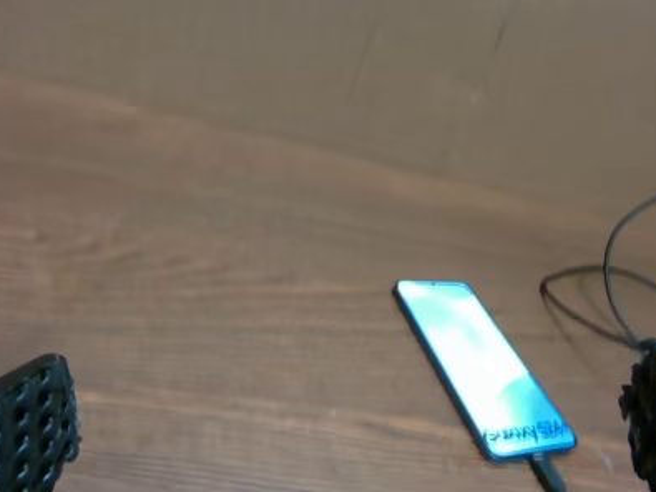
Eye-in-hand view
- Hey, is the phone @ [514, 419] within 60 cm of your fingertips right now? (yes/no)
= yes
